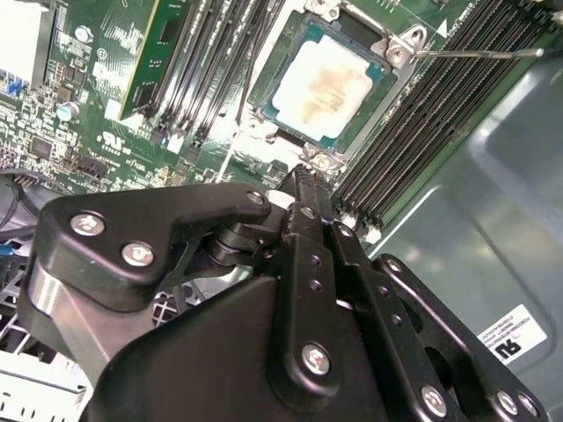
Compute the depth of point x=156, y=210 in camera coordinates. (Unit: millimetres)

83 millimetres

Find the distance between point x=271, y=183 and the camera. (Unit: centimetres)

22.5 centimetres

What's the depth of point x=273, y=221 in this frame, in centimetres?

11.9 centimetres

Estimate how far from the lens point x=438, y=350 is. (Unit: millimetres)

98 millimetres

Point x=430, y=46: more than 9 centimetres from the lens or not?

Yes

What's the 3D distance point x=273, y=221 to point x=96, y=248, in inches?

2.5 inches

